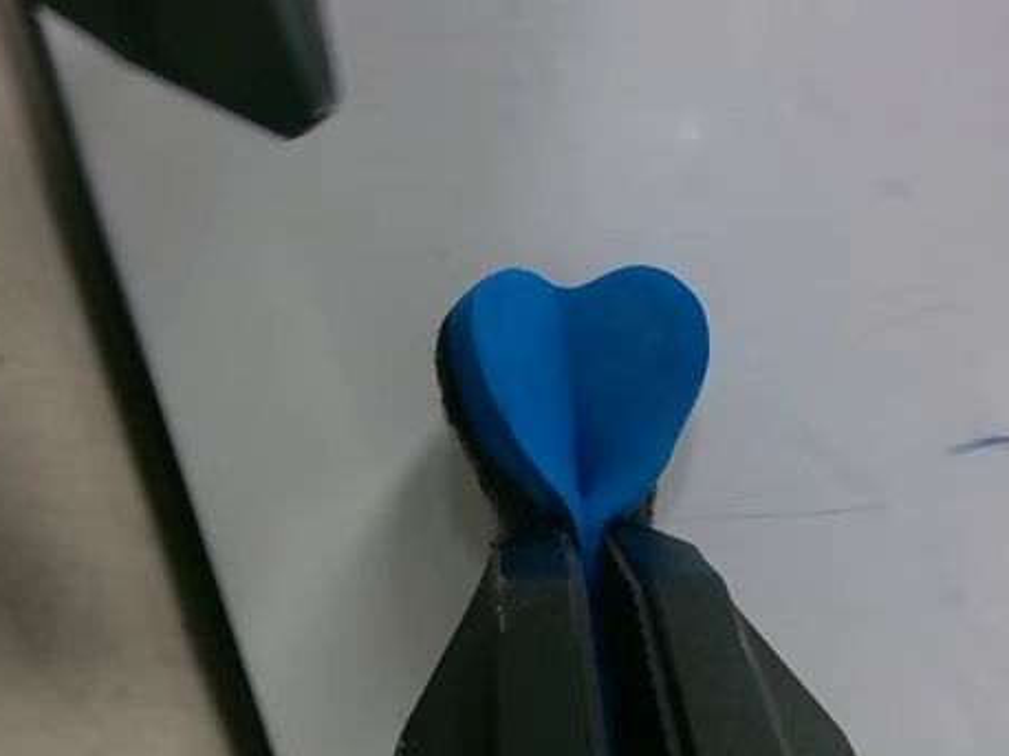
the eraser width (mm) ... 34
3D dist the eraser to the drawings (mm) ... 52
